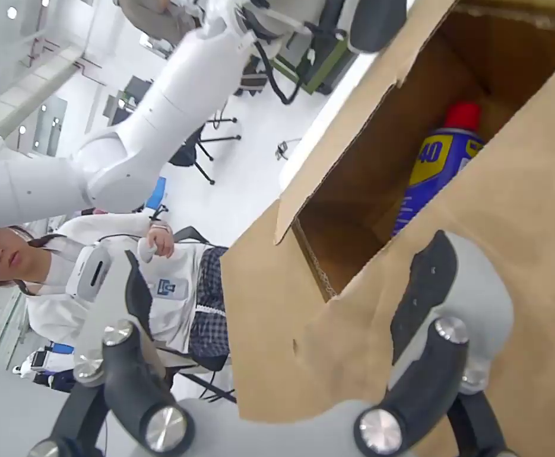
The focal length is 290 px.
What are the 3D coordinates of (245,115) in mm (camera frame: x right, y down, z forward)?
(-336, -1074, 2760)

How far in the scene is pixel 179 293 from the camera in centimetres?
91.1

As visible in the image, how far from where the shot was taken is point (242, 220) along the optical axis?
2164 millimetres

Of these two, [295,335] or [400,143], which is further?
[400,143]

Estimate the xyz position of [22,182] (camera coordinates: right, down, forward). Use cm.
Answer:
(-35.9, -6.4, 38.9)

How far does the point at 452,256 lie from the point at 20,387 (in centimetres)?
44.4

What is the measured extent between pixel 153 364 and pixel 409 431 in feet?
0.219

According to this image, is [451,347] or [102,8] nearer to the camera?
[451,347]

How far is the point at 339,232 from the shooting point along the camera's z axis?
0.344 meters

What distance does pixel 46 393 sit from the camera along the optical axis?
0.320 metres

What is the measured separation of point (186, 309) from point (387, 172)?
2.547ft

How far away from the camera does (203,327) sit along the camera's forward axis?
88.2 cm

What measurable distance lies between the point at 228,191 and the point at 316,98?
109.8 centimetres

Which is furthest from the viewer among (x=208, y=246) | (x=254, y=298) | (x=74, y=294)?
(x=208, y=246)

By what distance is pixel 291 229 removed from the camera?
296 mm

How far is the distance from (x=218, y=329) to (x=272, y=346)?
2.229 feet

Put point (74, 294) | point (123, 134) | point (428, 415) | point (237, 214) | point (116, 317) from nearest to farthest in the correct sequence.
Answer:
1. point (428, 415)
2. point (116, 317)
3. point (123, 134)
4. point (74, 294)
5. point (237, 214)

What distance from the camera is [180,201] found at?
372.7 centimetres

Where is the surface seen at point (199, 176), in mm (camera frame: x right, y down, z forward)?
(-937, -584, 3331)

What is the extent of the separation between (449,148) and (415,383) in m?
0.275

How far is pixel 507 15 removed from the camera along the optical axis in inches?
6.70

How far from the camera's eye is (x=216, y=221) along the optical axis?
101.49 inches

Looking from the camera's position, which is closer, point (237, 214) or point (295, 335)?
point (295, 335)
